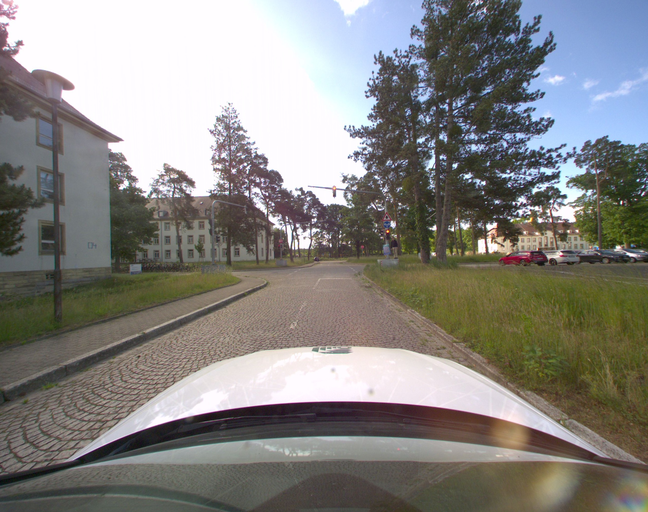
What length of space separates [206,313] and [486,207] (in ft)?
68.7

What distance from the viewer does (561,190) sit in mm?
73918

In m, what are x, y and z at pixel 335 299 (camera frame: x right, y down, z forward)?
(0.26, 1.56, 8.61)

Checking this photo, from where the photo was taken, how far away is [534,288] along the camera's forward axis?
5193 mm

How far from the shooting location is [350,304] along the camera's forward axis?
7599 millimetres

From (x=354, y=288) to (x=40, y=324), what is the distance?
31.6 ft

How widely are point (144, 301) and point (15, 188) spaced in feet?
17.1

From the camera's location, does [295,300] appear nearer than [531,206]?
Yes

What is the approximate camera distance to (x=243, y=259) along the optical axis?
2383 inches

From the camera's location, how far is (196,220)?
2397 inches

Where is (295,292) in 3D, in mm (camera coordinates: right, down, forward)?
(-1422, 1596, 10361)

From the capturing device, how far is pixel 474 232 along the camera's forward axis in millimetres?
66774

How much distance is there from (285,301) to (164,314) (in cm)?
348

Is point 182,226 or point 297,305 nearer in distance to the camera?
point 297,305

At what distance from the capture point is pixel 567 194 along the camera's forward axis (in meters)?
72.9

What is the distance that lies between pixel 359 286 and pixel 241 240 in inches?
919

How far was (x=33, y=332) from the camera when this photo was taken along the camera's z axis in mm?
4740

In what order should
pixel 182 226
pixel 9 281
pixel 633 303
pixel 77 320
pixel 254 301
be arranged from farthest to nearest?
pixel 182 226 → pixel 9 281 → pixel 254 301 → pixel 77 320 → pixel 633 303

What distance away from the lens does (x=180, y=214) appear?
52.6 meters

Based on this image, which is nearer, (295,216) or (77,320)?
(77,320)

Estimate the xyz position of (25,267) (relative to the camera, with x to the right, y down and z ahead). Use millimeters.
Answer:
(-18607, 766, 14897)

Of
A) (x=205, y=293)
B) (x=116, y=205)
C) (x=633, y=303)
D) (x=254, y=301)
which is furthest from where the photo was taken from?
(x=116, y=205)

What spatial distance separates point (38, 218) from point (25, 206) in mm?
13097
